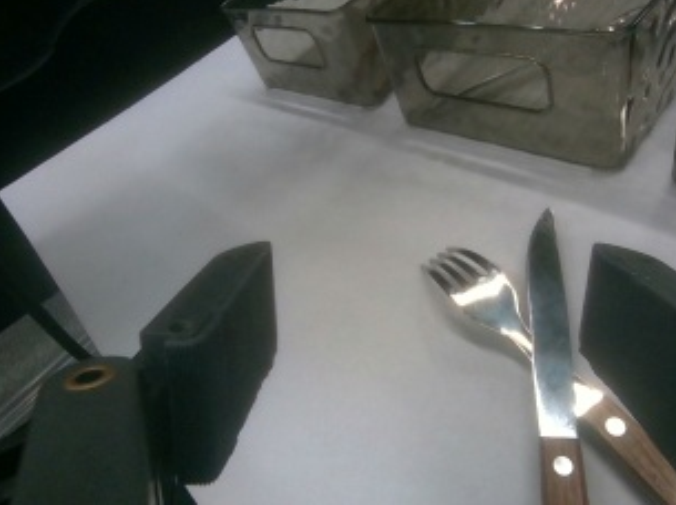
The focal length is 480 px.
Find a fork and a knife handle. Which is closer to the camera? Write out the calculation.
Fork: at (473, 280), depth ~ 21.2 cm
Knife handle: at (564, 466), depth ~ 15.3 cm
Depths: 15.3 < 21.2
Answer: knife handle
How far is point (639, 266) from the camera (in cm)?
8.8
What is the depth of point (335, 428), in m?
0.198
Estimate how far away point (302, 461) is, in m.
0.193
